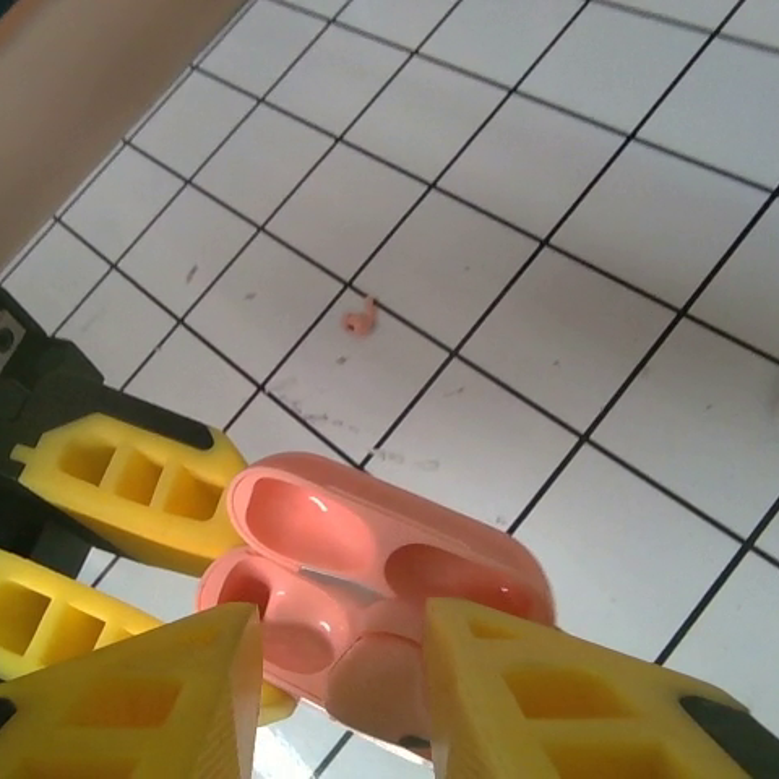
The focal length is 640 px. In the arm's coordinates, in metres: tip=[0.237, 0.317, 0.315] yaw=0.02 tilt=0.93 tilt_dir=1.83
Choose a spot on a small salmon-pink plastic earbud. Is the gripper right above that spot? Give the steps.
Small salmon-pink plastic earbud: at (357, 323)
Going straight down, the gripper lands at: (370, 639)
Error right in the picture ≈ -0.072 m
Error up in the picture ≈ 0.228 m
Picture right, in the arm's axes = (cos(yaw), sin(yaw)) = (cos(0.02), sin(0.02)) = (1.000, 0.020)
Picture up, in the arm's axes = (-sin(yaw), cos(yaw)) = (-0.020, 1.000)
Move = error right * picture right + error up * picture up = -0.072 * (1.000, 0.020) + 0.228 * (-0.020, 1.000) = (-0.077, 0.227) m
Target = tip + move = (0.237, 0.317) + (-0.077, 0.227) = (0.160, 0.544) m
Length of the move = sqrt((-0.077)^2 + 0.227^2) = 0.240 m
Lined up (within 0.02 m)? 0.240 >= 0.02, so no
